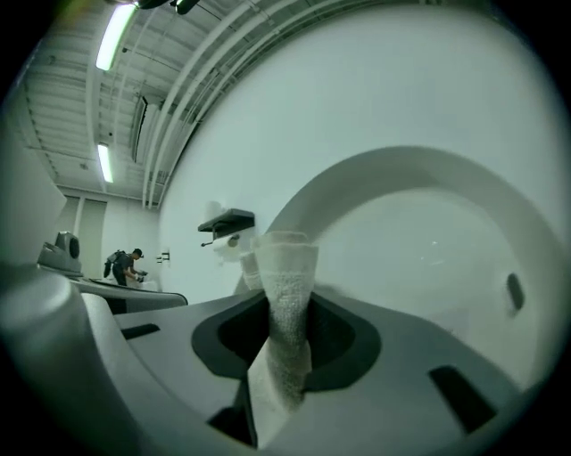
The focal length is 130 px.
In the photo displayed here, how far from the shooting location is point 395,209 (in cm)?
12.3

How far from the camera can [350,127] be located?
0.28 m

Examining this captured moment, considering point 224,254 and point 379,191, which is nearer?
point 379,191

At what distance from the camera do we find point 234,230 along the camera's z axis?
49.7 centimetres

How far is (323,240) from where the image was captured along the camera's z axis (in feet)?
0.51

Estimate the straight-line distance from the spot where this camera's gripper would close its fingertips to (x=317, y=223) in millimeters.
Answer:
91

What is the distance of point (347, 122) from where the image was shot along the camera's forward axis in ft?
0.94

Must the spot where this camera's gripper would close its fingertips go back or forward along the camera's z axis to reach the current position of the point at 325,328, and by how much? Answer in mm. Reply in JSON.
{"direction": "back", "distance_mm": 35}

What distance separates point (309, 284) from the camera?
8.9cm

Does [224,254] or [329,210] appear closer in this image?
[329,210]

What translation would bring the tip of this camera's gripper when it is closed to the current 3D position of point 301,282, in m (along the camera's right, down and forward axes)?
(0.017, -0.014, -0.019)

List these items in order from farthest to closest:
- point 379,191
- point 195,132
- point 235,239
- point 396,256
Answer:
point 195,132 → point 235,239 → point 379,191 → point 396,256

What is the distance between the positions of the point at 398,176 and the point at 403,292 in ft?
0.40

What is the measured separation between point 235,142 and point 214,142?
1.115ft

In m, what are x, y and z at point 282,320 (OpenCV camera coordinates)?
(-0.003, 0.068, 0.085)

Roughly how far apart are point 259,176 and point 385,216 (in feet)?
1.39

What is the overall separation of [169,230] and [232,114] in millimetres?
1466

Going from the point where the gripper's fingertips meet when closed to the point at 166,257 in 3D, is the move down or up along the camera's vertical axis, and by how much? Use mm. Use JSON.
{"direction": "down", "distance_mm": 383}

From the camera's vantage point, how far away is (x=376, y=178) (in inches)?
5.20

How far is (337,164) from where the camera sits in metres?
0.14

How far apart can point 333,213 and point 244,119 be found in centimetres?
77.2

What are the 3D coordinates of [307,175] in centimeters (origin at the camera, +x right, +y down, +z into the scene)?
(5.6, -13.5, 34.2)

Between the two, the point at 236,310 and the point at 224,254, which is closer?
the point at 236,310

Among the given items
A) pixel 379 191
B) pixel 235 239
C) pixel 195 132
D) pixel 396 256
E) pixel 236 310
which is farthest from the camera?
pixel 195 132

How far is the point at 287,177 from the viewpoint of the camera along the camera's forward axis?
38.1cm

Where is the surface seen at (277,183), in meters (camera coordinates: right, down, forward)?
(-0.026, -0.131, 0.402)

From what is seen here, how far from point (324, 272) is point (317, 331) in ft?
0.23
